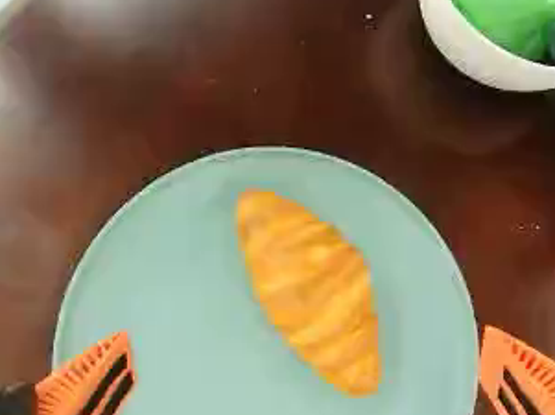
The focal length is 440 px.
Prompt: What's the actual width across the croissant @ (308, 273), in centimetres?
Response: 6.7

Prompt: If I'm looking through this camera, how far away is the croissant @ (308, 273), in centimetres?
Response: 25.5

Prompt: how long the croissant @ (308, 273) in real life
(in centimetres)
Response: 13.3

